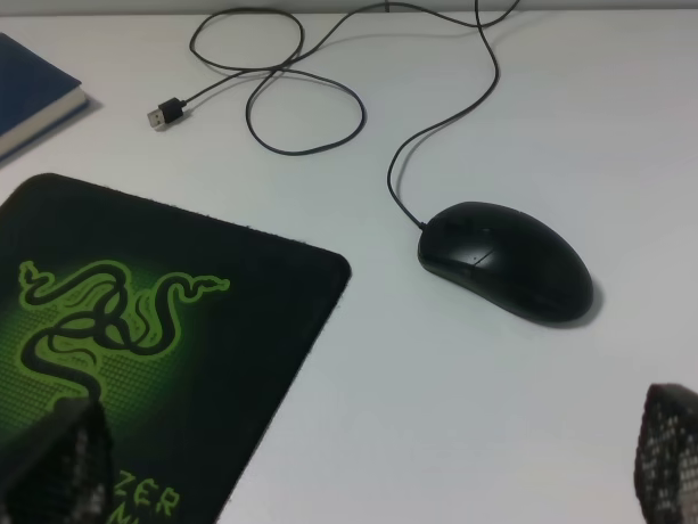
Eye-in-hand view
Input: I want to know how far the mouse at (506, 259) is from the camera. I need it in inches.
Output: 16.3 in
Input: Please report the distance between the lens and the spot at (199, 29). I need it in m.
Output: 0.660 m
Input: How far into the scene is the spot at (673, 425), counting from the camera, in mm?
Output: 120 mm
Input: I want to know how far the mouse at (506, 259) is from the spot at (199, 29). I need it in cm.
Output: 40.4 cm
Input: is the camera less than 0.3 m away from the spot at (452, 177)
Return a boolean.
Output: False
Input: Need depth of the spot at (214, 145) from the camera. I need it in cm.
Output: 55.4 cm
